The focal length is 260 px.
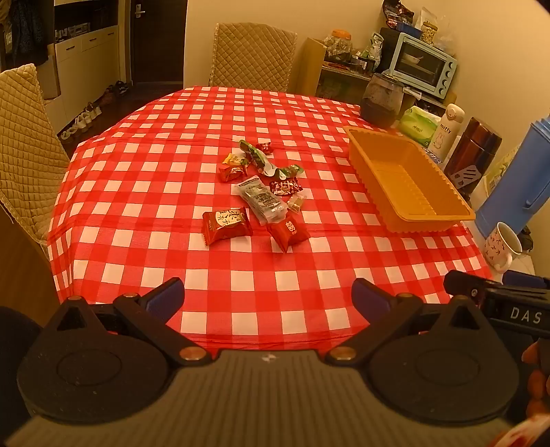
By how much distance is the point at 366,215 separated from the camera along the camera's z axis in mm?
418

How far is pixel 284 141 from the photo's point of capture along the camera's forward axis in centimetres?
54.5

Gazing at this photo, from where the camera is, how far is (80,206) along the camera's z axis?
335mm

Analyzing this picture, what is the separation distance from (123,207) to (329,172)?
37.4cm

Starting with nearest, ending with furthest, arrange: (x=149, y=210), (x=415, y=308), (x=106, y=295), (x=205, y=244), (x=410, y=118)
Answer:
(x=415, y=308) → (x=106, y=295) → (x=205, y=244) → (x=149, y=210) → (x=410, y=118)

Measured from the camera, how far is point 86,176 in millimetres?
385

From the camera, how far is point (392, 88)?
2.086 feet

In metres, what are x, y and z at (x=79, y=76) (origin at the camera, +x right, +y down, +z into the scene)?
(-1.782, -1.325, 1.650)

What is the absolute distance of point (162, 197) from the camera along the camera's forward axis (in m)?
0.377

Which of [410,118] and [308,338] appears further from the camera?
[410,118]

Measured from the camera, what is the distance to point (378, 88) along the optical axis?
653mm

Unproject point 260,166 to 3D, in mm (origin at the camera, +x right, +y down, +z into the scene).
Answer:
(-14, -89, 443)

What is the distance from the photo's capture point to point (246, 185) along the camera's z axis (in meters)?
0.394

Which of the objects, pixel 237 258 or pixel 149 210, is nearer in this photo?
pixel 237 258

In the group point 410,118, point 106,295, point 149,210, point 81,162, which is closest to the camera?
point 106,295

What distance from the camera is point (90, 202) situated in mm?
343

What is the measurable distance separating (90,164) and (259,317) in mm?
424

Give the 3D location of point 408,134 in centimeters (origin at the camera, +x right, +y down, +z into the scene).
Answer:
(46.9, -27.4, 73.2)

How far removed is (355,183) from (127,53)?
326.2 centimetres

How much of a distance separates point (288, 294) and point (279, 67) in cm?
127.1

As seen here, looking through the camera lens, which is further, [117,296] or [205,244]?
[205,244]

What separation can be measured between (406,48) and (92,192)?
1.532 metres

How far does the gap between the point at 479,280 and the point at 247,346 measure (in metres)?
0.227
